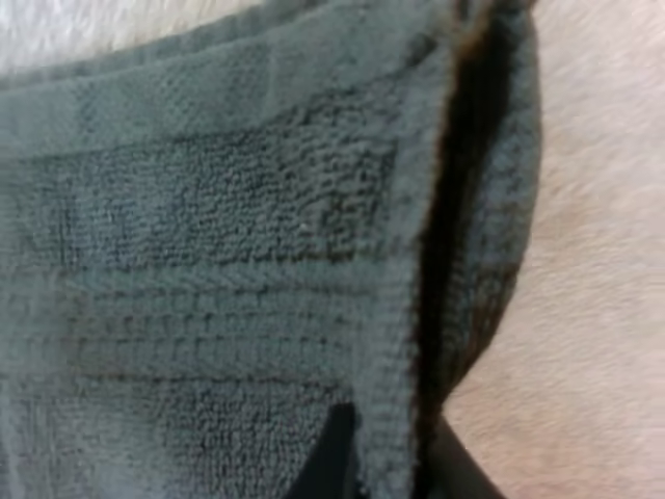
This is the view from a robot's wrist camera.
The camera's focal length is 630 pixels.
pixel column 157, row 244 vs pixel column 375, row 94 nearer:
Pixel column 375, row 94
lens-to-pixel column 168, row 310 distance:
0.152 m
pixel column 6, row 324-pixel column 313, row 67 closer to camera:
Pixel column 313, row 67
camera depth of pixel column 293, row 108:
0.134 m
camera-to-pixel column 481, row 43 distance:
0.122 m
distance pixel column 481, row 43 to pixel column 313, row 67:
0.034 m
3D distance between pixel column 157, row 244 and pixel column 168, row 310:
0.016 m
